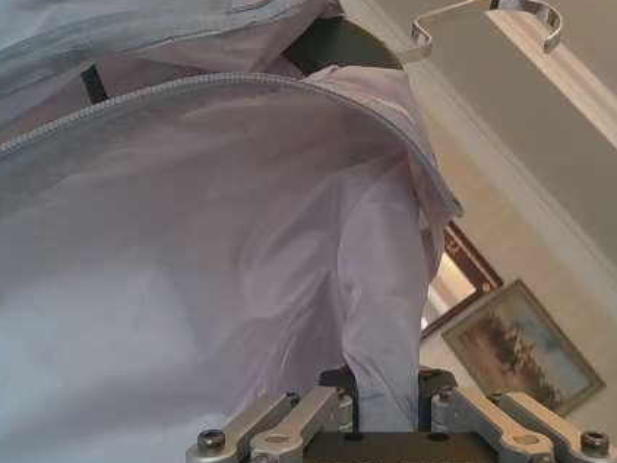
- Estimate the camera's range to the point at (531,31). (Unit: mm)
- approx. 2906 millimeters
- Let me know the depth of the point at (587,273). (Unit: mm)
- approx. 3473 millimeters
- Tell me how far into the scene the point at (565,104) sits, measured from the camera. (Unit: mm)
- approx. 2868 millimeters
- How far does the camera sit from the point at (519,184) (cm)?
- approx. 372.0 centimeters
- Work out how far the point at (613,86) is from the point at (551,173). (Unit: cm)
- approx. 85.0 centimeters
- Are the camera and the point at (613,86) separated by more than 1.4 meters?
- yep
